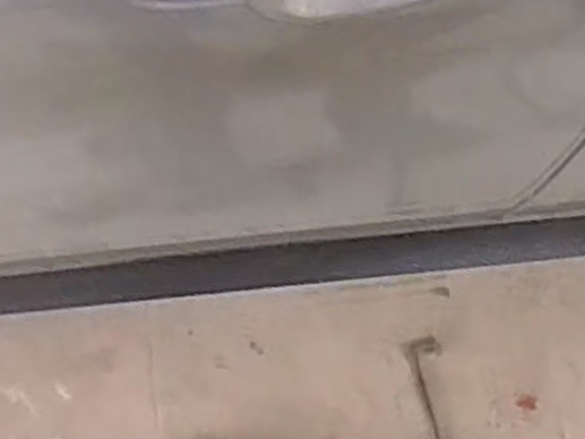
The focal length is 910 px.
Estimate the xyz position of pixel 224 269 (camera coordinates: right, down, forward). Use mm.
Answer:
(-83, 62, 1105)

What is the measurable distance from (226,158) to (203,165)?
0.036 metres

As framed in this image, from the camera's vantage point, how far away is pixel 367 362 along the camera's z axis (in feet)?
4.344

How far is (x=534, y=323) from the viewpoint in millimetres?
1381

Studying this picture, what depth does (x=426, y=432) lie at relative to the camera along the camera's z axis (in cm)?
130.9

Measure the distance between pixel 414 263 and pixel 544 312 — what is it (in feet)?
1.346

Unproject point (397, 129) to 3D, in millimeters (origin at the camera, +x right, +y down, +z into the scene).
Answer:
(152, -129, 1328)

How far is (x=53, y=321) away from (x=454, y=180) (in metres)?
0.618

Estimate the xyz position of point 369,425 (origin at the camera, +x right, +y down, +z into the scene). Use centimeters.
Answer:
(11.2, 29.9, 129.5)

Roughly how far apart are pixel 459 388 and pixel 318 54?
53.1cm

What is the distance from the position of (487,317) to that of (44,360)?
2.164 ft

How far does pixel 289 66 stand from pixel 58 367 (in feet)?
1.759

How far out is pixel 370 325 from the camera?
1336mm

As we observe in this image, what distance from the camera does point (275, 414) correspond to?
1313 mm

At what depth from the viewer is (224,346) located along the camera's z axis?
4.336 feet

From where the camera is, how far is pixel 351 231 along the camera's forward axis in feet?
3.303

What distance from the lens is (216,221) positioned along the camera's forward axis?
51.33 inches

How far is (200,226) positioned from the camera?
1297 mm
